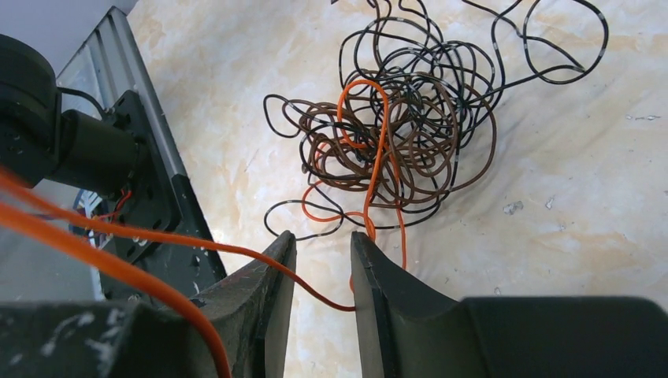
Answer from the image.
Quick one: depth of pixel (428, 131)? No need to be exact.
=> The camera is 18 centimeters from pixel (428, 131).
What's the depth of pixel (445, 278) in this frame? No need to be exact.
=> I'd estimate 17 centimeters.
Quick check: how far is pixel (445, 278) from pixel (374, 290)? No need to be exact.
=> I get 10 centimeters.
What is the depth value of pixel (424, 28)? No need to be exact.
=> Approximately 21 centimeters.
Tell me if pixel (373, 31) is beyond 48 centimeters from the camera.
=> No
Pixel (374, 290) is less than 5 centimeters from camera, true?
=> No
